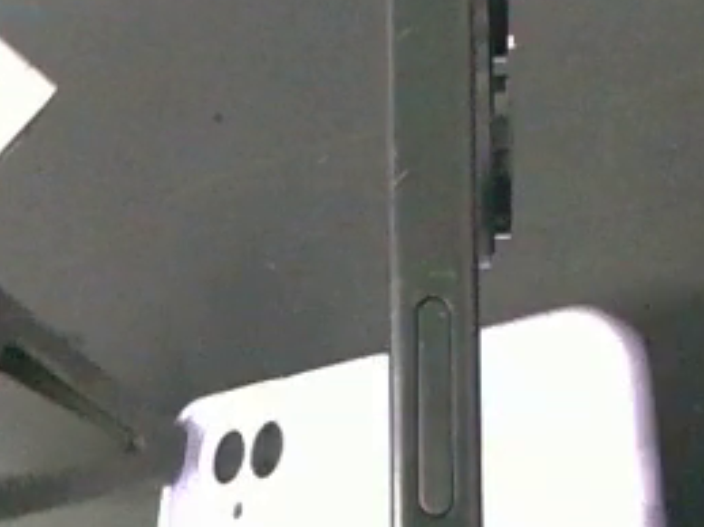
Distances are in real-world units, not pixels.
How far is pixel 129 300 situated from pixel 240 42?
9.7 centimetres

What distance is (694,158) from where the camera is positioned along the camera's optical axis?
0.893ft

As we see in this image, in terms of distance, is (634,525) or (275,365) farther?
(275,365)

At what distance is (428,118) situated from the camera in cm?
9.1

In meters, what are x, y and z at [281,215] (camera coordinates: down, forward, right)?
(-0.015, 0.336, -0.022)

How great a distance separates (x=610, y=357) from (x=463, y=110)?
177mm

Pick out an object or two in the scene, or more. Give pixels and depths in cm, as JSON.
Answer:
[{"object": "slim black phone", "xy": [438, 172], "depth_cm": 9.0}]

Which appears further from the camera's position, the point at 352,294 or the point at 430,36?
the point at 352,294

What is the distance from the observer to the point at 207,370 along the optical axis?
1.081 ft

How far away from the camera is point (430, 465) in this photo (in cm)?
8.6

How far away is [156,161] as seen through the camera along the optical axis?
374 millimetres

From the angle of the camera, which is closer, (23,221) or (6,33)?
(23,221)

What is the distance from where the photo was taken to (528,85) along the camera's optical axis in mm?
306

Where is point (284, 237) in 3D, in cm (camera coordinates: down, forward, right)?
(-0.8, 33.3, -2.1)

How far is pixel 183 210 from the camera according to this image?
359 millimetres

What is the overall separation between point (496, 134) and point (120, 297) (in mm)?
275

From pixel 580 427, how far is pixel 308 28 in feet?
0.568

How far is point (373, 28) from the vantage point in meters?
0.344
